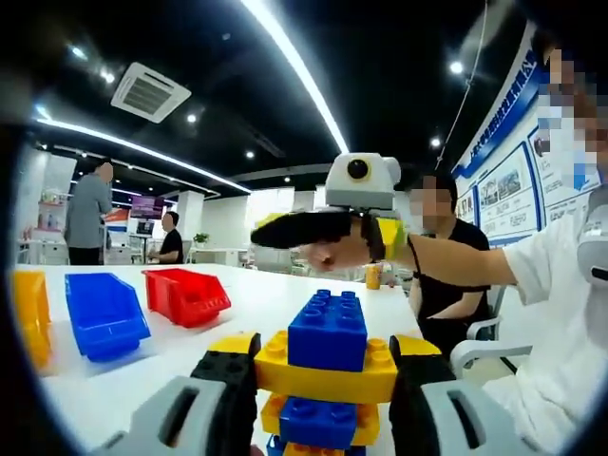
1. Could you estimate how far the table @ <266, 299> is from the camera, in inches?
About 20.2in from the camera.
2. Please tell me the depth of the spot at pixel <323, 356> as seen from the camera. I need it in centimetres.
About 7.2cm.
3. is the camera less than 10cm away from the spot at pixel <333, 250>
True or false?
False.
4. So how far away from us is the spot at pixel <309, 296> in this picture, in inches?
Maybe 23.5in.
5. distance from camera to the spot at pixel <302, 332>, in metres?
The camera is 0.075m from the spot at pixel <302, 332>.
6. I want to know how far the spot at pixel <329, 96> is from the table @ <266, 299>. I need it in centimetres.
They're about 246.5cm apart.
